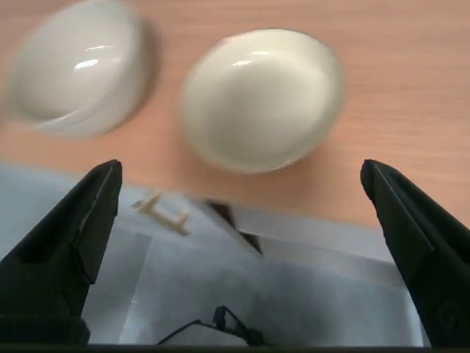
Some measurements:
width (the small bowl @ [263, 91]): 15.4cm
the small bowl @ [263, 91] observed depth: 33.6cm
